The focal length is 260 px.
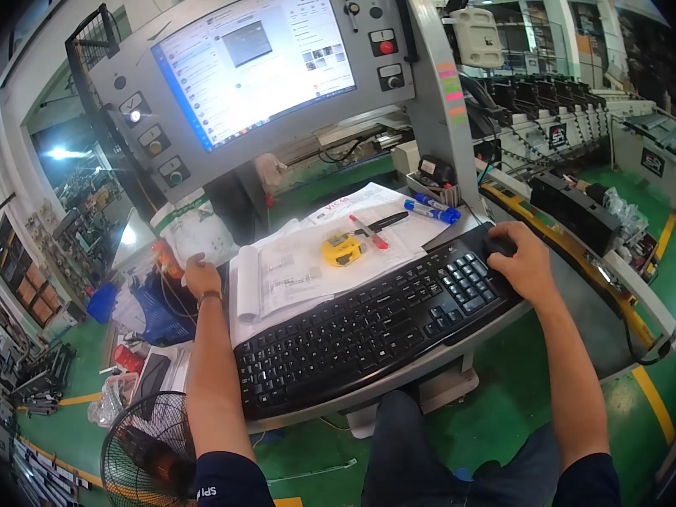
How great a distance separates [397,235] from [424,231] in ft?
0.177

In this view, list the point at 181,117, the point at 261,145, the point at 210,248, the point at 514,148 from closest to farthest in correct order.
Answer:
1. the point at 181,117
2. the point at 261,145
3. the point at 210,248
4. the point at 514,148

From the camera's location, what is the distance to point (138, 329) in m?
0.837

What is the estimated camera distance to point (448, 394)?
3.359 feet

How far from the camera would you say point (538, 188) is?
0.824 metres

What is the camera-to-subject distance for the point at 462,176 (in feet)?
1.717

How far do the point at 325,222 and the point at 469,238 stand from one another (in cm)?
32.6

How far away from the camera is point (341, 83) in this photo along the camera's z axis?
453mm

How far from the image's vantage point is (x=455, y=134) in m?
0.475

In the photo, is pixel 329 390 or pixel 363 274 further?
pixel 363 274

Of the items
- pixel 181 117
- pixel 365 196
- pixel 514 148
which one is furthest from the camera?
pixel 514 148

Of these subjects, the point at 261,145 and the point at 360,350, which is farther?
the point at 261,145

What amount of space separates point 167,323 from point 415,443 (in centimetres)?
98.4

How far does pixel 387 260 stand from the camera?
44.2cm

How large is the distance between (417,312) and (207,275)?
0.428 meters

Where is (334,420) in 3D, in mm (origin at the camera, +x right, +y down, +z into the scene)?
(-25, 920, 1227)

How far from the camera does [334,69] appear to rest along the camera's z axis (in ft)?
1.407

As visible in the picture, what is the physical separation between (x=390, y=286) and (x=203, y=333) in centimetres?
33.5

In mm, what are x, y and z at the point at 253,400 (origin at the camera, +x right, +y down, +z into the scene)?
(-128, 222, 334)

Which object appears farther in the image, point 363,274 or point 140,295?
point 140,295

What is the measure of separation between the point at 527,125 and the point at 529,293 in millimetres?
2314

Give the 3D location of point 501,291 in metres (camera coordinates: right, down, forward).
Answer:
(0.247, 0.057, 0.334)

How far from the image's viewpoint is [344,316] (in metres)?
0.390
